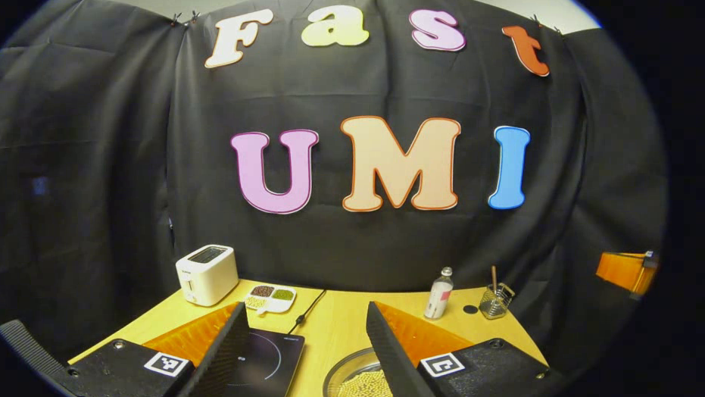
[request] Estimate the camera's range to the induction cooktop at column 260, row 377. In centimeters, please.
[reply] around 32.7 cm
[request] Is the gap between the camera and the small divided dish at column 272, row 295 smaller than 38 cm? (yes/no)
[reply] no
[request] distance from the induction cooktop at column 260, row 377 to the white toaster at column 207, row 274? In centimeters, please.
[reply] around 39.4 cm
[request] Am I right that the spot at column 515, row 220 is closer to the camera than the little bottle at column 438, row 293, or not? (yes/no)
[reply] no
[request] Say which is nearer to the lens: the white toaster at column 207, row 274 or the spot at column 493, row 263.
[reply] the white toaster at column 207, row 274
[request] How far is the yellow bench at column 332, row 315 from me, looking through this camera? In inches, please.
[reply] around 25.7 in
